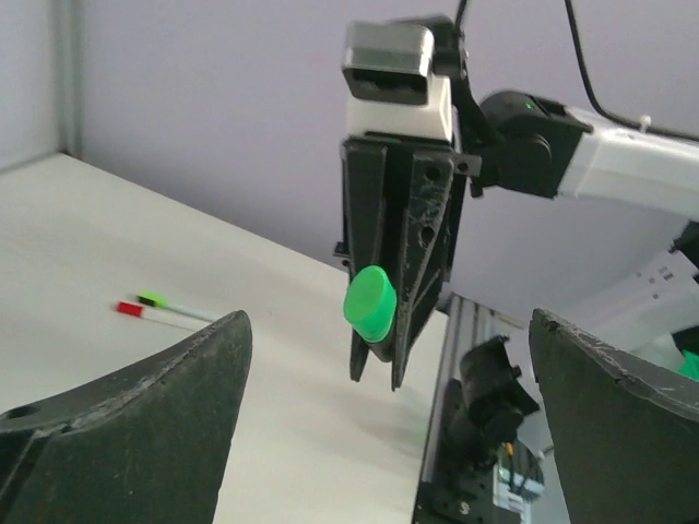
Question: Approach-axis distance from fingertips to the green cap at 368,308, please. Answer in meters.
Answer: approximately 0.028 m

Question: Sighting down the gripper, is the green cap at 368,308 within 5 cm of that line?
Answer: yes

